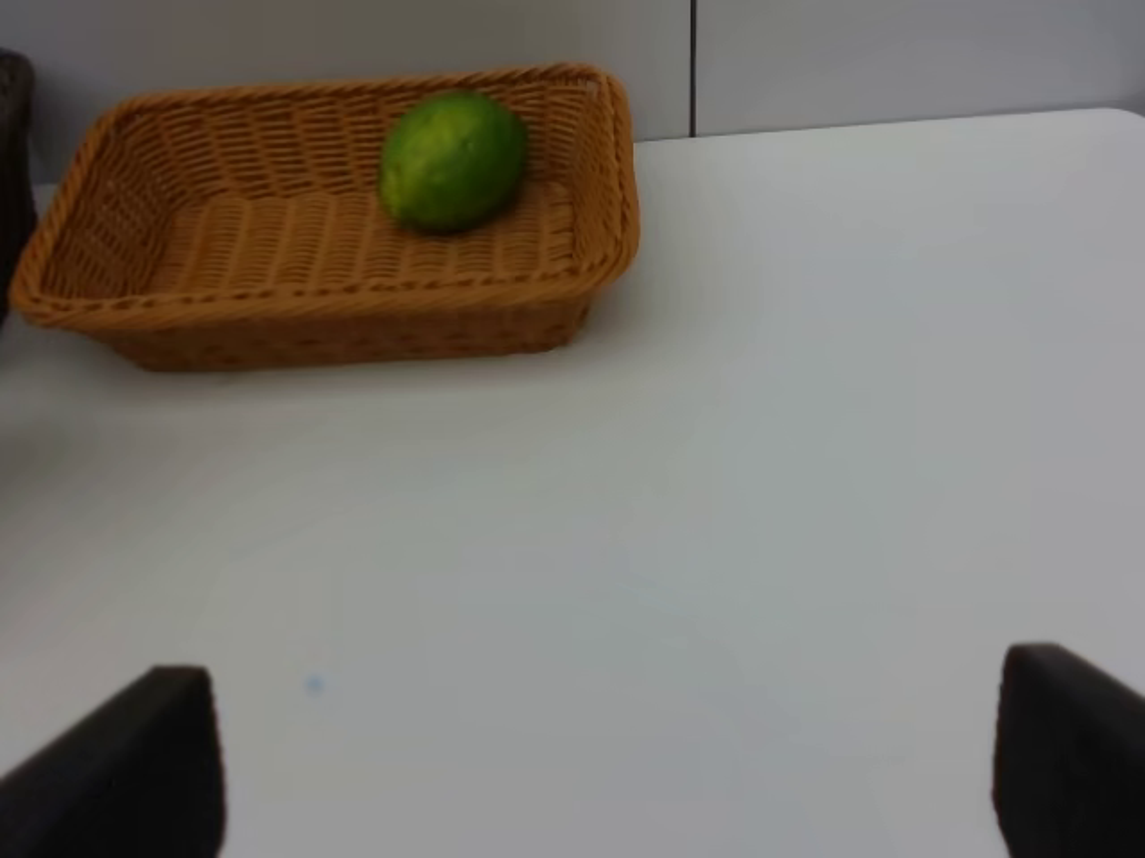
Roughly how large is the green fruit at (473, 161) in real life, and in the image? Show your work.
Actual size: about 7.9 cm
Edges: (381, 161), (525, 161)
Size in pixels = 525 - 381 = 144 px
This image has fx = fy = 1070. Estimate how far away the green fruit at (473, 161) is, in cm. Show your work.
Depth = focal length * actual size / size in pixels = 1070 * 7.9 / 144 = 58.7 cm
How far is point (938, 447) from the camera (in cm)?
49.0
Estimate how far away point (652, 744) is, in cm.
39.5
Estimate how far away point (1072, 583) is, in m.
0.435
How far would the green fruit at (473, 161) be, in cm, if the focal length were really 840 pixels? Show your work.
Depth = focal length * actual size / size in pixels = 840 * 7.9 / 144 = 46.1 cm
